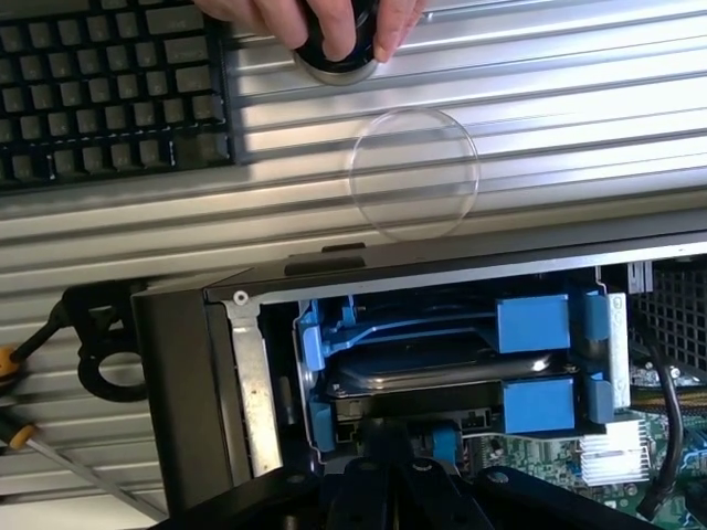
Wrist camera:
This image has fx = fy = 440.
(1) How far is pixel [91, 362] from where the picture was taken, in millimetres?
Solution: 305 millimetres from the camera.
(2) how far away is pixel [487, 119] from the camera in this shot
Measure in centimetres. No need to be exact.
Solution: Estimated at 31 centimetres.
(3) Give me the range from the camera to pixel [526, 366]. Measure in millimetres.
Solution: That's 170 millimetres.
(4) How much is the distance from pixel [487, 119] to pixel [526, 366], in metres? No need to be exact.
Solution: Just about 0.21 metres.
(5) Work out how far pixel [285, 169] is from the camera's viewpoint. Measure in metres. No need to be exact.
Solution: It's roughly 0.32 metres from the lens.
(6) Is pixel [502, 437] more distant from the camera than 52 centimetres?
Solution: No
